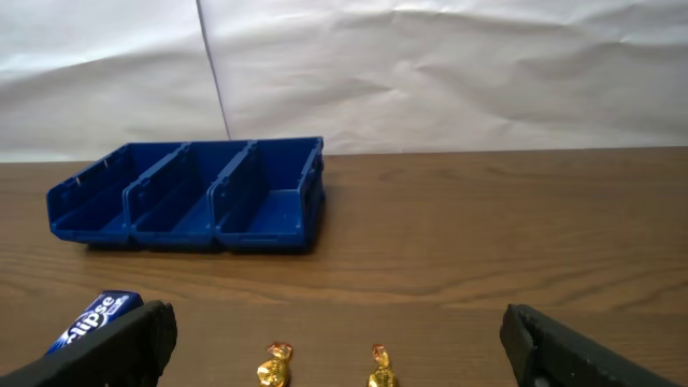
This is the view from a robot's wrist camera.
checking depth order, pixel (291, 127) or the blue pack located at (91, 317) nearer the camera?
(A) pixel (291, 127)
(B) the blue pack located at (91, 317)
(B) the blue pack located at (91, 317)
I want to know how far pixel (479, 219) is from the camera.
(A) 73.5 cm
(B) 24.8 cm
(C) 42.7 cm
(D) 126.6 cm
(C) 42.7 cm
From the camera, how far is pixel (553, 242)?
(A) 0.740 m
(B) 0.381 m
(B) 0.381 m
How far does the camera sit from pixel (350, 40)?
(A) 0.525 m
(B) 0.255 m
(A) 0.525 m
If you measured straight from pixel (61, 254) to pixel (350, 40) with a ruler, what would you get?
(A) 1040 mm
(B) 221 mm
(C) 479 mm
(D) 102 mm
(C) 479 mm
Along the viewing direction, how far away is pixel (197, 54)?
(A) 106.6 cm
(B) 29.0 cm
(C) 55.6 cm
(C) 55.6 cm
